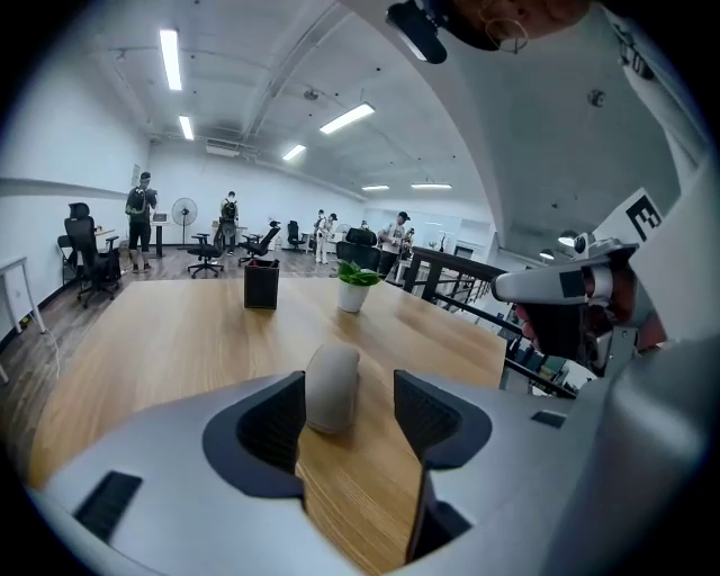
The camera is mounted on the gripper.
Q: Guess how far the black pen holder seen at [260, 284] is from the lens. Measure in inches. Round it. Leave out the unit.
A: 16
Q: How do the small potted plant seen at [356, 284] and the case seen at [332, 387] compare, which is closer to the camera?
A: case
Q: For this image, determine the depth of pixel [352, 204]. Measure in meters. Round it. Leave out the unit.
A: 6.11
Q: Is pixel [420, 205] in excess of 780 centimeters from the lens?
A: No.
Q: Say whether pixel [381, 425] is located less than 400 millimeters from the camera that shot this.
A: Yes.
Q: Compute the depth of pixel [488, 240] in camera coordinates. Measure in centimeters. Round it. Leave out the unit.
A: 406
